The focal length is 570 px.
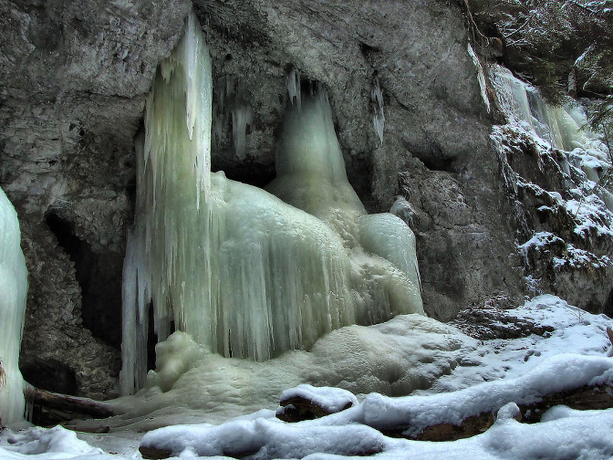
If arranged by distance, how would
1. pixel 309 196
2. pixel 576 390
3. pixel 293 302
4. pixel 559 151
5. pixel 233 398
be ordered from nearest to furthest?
pixel 576 390 → pixel 233 398 → pixel 293 302 → pixel 309 196 → pixel 559 151

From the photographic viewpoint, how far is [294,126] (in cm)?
957

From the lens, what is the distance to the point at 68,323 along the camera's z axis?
790cm

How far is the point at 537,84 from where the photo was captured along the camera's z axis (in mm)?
14354

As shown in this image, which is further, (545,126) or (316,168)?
(545,126)

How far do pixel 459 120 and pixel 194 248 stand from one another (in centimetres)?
597

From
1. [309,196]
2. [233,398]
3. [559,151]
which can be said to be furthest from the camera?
[559,151]

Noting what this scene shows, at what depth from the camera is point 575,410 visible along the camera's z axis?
9.79 ft

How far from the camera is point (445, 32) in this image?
31.0 ft

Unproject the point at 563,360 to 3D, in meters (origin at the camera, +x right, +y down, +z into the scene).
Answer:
(1.45, 0.74, 3.16)

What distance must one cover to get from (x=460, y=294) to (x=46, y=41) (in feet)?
23.7

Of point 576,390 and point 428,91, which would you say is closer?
point 576,390

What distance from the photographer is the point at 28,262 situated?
25.0 ft

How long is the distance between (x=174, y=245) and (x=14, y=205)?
2.13 meters

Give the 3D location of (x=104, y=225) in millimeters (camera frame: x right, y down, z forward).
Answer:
(-2847, -58, 8272)

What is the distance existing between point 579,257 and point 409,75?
15.8 feet

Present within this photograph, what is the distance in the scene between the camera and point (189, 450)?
3052 mm

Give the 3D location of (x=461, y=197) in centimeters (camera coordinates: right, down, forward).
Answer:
(289, -60, 1054)

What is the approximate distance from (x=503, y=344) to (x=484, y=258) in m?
2.27

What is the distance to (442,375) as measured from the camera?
22.9 feet

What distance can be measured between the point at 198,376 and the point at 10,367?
1.83 meters

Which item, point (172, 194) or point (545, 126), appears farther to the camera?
point (545, 126)

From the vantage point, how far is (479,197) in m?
10.7
